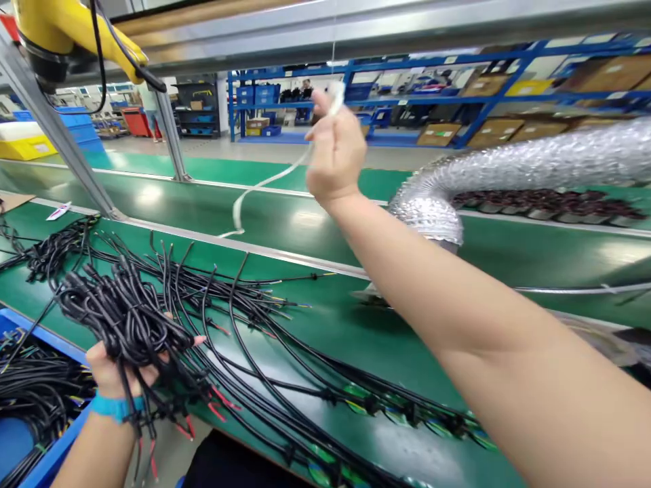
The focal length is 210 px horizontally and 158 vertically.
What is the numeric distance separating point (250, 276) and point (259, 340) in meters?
0.271

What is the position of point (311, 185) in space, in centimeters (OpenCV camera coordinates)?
(-1.4, -8.6, 25.6)

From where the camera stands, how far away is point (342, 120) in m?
0.236

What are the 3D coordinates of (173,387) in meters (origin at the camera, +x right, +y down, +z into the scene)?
(-0.163, 0.228, 0.205)

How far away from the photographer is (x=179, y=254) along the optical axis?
17.98 inches

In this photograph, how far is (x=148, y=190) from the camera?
87.2cm

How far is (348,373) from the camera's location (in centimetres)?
36.2

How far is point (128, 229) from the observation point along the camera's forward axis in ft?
1.598

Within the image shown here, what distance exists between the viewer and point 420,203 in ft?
1.575

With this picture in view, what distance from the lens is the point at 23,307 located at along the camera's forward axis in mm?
230

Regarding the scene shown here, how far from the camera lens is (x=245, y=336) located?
14.81 inches

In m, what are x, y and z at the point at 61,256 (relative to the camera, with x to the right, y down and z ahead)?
(-0.626, 0.044, 0.323)

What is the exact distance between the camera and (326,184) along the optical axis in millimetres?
259
